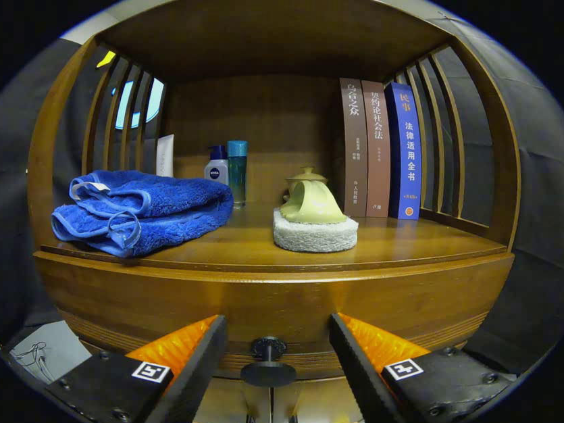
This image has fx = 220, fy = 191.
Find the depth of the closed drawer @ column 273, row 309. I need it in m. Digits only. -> 0.126
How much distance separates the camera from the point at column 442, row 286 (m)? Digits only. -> 0.129
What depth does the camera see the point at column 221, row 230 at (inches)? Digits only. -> 9.4
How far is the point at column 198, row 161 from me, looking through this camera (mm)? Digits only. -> 464
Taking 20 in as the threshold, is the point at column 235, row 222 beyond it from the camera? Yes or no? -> no
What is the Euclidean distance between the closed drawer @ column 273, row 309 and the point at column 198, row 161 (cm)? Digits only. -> 43.4
